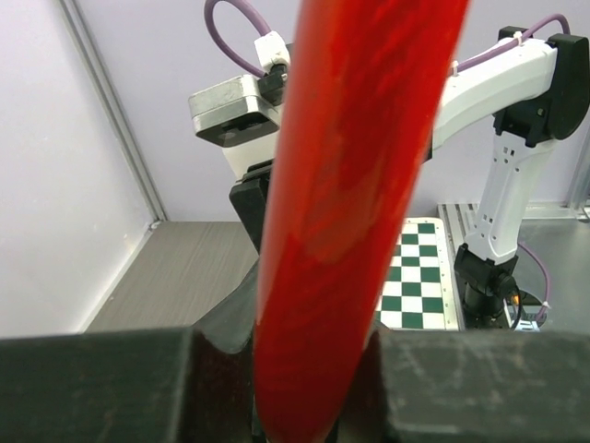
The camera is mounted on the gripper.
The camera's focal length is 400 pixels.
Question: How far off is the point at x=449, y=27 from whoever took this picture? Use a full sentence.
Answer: The camera is separated from the point at x=449, y=27 by 0.046 m.

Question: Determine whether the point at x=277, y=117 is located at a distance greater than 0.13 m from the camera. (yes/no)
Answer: Yes.

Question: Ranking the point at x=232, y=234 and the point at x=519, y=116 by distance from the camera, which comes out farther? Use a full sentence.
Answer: For the point at x=232, y=234 versus the point at x=519, y=116, the deeper object is the point at x=232, y=234.

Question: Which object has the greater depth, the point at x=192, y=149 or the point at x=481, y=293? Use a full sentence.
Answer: Of the point at x=192, y=149 and the point at x=481, y=293, the one with the larger depth is the point at x=192, y=149.

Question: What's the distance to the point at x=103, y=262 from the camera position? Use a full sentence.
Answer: Measured from the camera, the point at x=103, y=262 is 0.904 m away.

